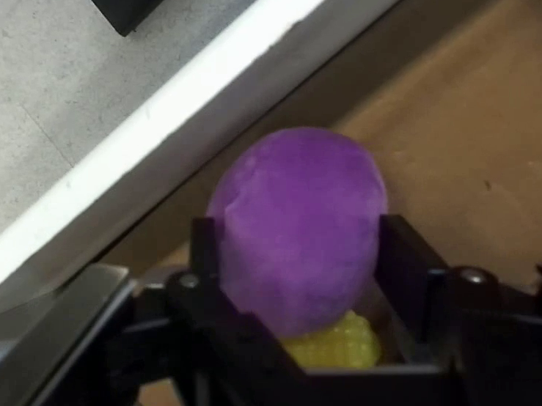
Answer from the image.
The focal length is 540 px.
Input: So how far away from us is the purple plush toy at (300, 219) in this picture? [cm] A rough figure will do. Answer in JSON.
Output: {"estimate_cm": 16}
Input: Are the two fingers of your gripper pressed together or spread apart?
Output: My gripper's fingers are spread apart.
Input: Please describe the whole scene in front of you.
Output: A rounded purple object sits between the dark fingers of my gripper, with a bumpy yellow object partly hidden beneath it. Below them is a brown surface bordered by a white edge, and a speckled grey surface lies beyond that edge.
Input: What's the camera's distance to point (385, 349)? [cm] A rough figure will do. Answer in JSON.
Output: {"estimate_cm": 20}
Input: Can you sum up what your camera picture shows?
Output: It shows a rounded purple object between my dark gripper fingers, above a bumpy yellow object and a brown surface.
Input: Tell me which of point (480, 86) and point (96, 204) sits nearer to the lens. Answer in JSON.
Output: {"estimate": "point (96, 204)"}
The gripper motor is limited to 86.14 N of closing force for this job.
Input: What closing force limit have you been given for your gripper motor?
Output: The closing force limit is 86.14 N.
